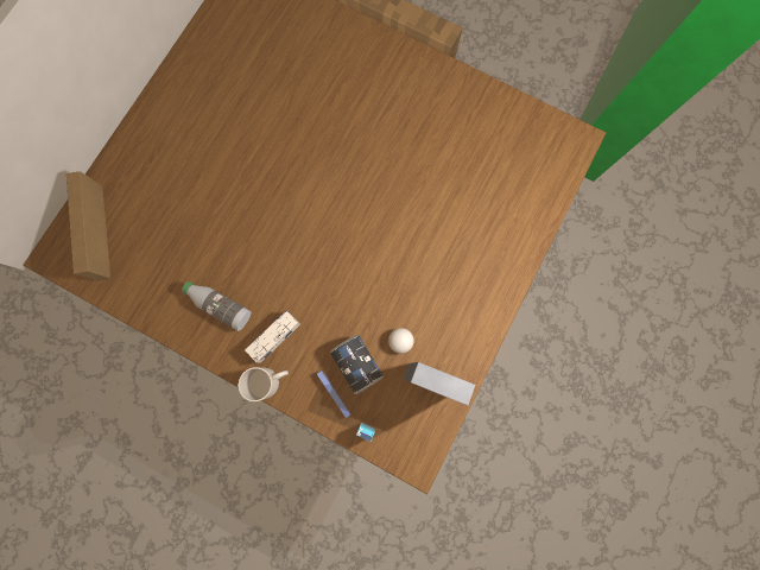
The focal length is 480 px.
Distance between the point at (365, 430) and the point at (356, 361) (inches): 5.6
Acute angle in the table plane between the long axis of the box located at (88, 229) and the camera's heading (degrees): 13
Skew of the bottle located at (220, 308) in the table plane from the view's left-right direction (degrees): 30
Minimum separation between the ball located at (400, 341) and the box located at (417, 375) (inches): 1.0
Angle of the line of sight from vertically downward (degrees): 10
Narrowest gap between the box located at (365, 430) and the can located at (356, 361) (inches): 2.5
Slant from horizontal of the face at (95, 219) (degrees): 90
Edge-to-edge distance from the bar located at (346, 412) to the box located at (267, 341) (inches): 4.3
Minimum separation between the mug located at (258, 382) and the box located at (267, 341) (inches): 0.4
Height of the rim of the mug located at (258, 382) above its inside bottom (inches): 2.9
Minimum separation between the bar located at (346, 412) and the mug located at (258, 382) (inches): 2.4
